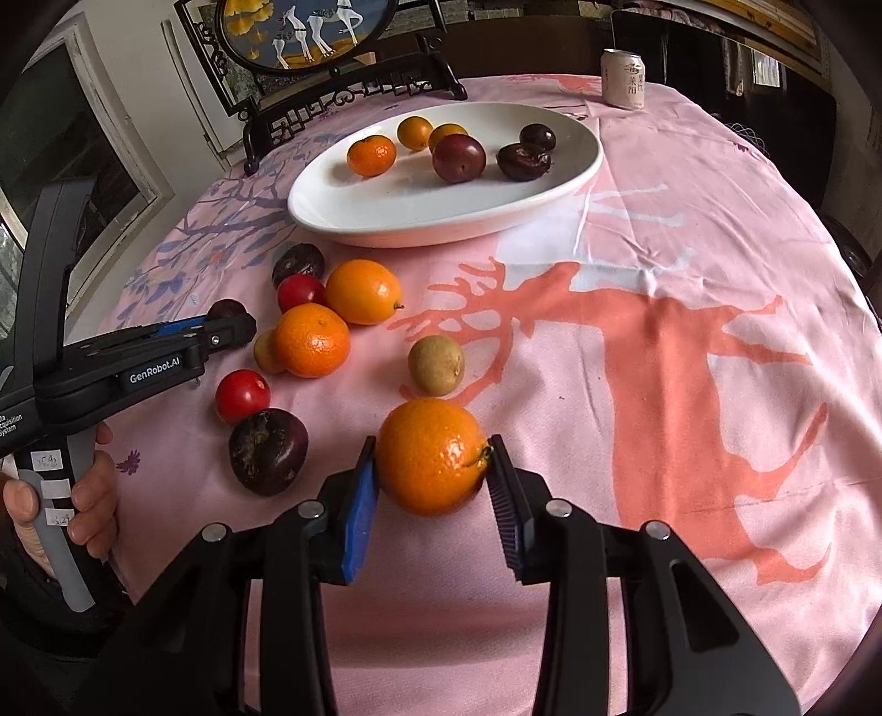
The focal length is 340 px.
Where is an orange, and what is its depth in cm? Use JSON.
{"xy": [433, 451], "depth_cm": 9.9}
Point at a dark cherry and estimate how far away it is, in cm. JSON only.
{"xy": [522, 162], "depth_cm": 20.9}
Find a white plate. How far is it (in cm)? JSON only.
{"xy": [402, 207], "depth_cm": 23.2}
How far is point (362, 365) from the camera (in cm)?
16.8
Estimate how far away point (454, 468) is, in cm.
9.7
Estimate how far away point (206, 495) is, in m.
0.141
